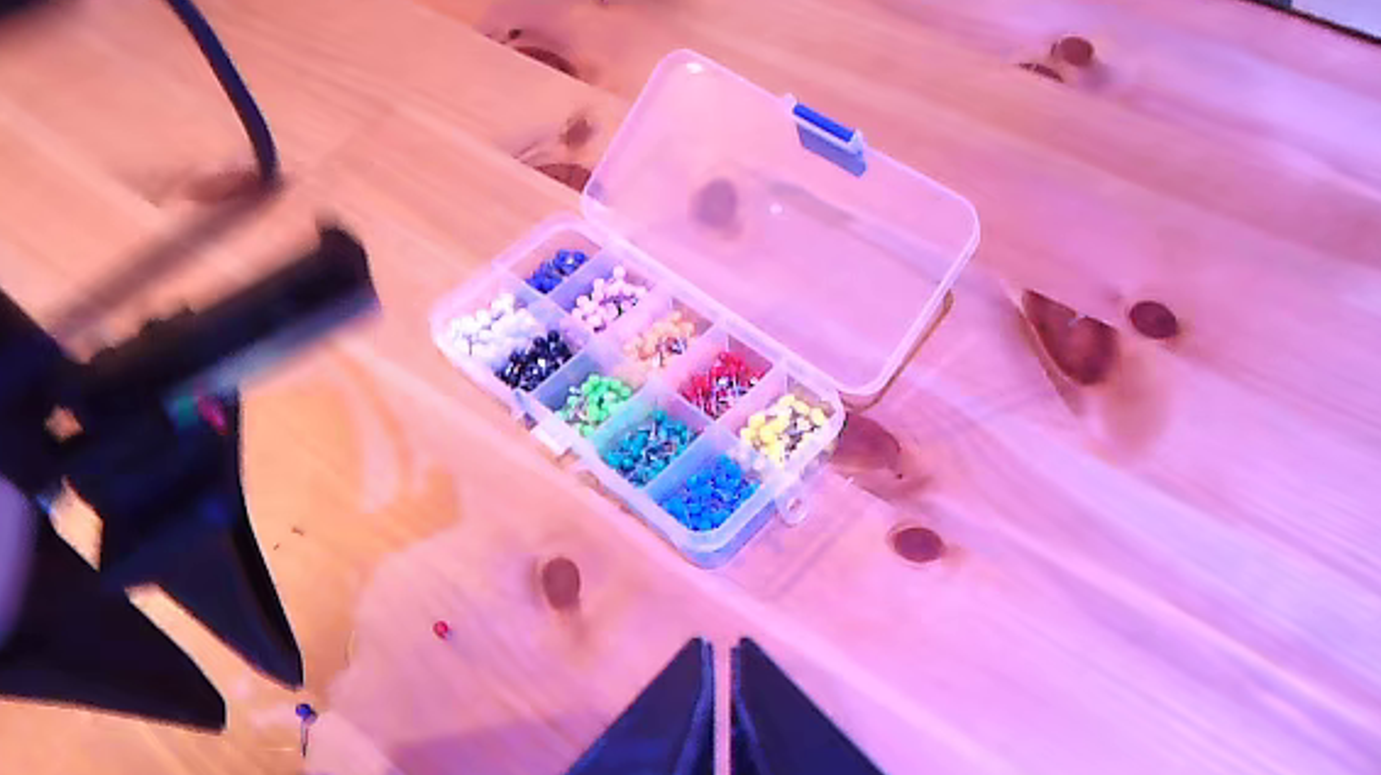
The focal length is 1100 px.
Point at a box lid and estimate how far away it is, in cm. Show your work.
Pixel: (824, 240)
Endpoints: (626, 123), (936, 314)
Size in pixels = sqrt((936 - 626)**2 + (314 - 123)**2) = 364 px
Actual size ~ 12.5 cm
Distance = focal length * actual size / size in pixels = 1100 * 12.5 / 364 = 37.8 cm
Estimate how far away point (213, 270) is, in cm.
39.7
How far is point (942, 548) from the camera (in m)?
0.31
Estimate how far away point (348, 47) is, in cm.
46.1
